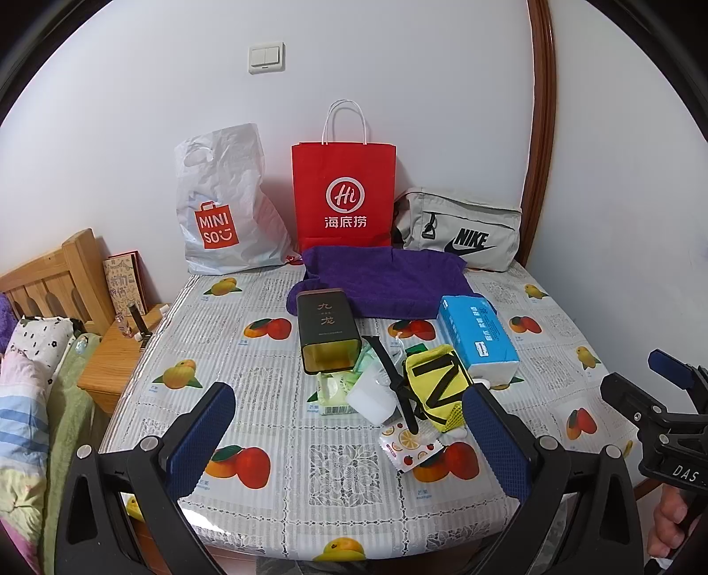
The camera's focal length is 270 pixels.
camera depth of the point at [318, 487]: 0.25 m
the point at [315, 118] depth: 0.55 m
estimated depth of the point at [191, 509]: 0.20 m
